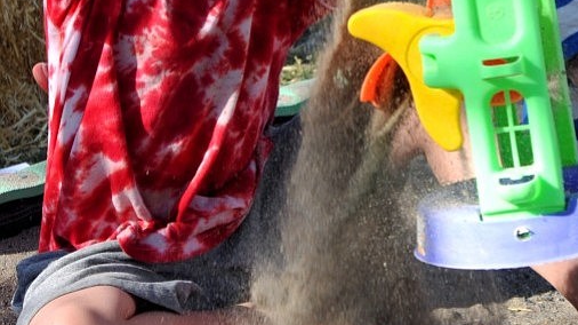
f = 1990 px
I want to know how far the spot at pixel (x=131, y=68) is from the camera. [m] Return JSON.
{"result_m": 2.01}
I want to know how far the spot at pixel (x=379, y=104) is from the camera. [m] Return JSON.
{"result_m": 1.98}
I want to know how far the red tie-dye t-shirt is from the camera. [m] Return JSON.
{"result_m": 2.01}
